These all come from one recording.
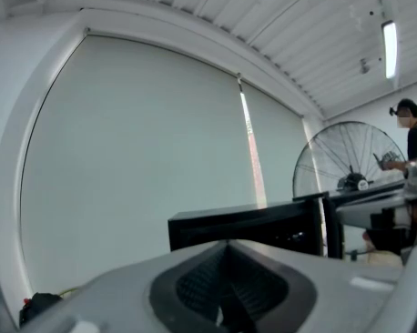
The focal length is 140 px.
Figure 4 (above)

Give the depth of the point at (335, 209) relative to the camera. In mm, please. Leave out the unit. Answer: 227
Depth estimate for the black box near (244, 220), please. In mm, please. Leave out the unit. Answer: 256
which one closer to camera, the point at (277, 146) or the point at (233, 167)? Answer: point at (233, 167)
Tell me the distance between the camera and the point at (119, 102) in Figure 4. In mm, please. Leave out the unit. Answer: 843
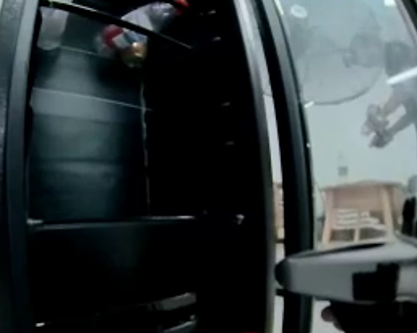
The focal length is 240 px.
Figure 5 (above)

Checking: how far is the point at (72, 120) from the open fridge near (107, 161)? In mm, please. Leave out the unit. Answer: 123
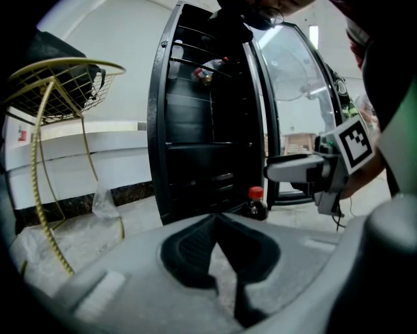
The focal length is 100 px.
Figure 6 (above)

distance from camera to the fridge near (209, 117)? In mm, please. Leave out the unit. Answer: 569
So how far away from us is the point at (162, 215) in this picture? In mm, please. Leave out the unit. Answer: 186
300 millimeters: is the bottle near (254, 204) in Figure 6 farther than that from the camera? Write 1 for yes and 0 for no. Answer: 0
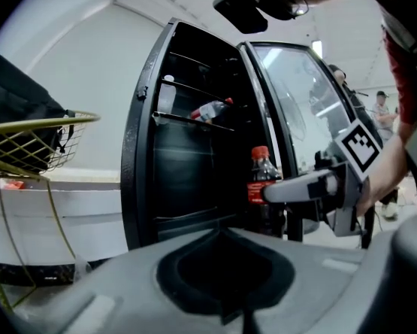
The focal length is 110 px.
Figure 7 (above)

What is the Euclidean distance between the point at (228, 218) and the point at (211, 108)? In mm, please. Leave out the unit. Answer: 456
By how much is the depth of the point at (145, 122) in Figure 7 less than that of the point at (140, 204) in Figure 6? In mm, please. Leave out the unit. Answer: 275
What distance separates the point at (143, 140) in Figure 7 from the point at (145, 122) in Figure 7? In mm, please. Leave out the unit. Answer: 31
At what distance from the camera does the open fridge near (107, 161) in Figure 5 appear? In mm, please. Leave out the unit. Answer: 543
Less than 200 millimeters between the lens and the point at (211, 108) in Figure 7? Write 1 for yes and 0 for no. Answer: 0
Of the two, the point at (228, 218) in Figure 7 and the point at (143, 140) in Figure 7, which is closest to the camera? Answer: point at (143, 140) in Figure 7
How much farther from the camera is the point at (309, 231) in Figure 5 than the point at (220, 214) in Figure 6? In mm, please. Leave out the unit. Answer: 226
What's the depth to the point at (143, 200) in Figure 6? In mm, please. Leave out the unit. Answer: 483
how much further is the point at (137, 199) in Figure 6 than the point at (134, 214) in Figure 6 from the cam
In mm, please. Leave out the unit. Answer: 128
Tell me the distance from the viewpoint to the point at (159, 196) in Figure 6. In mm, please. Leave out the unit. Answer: 183
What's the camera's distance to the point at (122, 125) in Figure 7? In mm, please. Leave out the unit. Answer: 677
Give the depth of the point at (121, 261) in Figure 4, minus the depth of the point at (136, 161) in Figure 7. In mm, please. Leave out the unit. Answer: 475
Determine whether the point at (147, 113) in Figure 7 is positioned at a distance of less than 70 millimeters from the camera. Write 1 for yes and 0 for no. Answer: 0
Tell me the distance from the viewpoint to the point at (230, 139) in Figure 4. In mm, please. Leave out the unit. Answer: 1230
